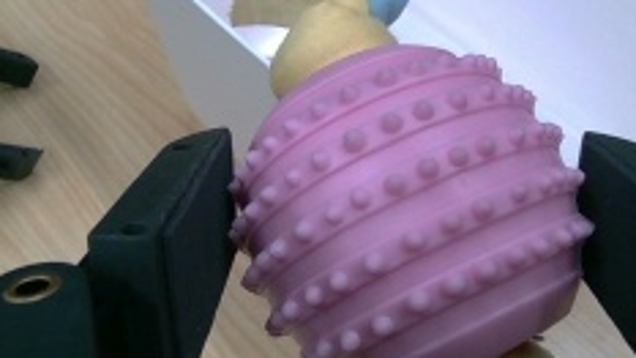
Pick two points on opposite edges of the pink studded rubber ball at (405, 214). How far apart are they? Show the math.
True size ≈ 5.3 cm
Edge pixels: (254, 290), (561, 136)
Size in the image = √((561 − 254)² + (290 − 136)²) = 343 px
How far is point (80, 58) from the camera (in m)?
0.397
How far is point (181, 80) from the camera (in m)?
0.323
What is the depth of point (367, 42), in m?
0.101
